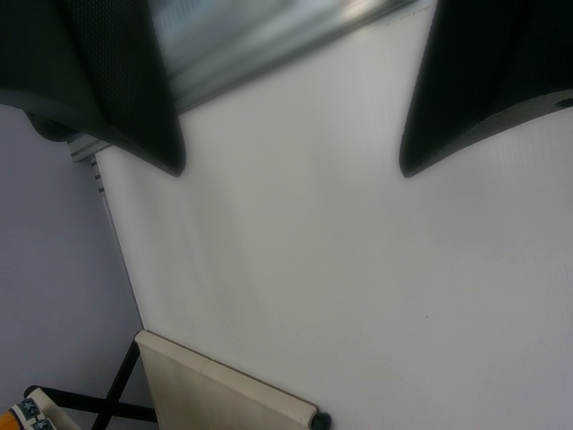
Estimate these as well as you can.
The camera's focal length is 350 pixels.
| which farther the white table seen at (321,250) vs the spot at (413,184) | the white table seen at (321,250) |
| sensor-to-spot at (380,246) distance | 36 cm |
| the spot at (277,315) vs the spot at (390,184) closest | the spot at (390,184) |
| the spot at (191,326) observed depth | 64 cm |
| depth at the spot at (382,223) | 35 cm |
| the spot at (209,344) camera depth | 62 cm |
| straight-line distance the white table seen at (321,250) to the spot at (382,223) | 9 cm |
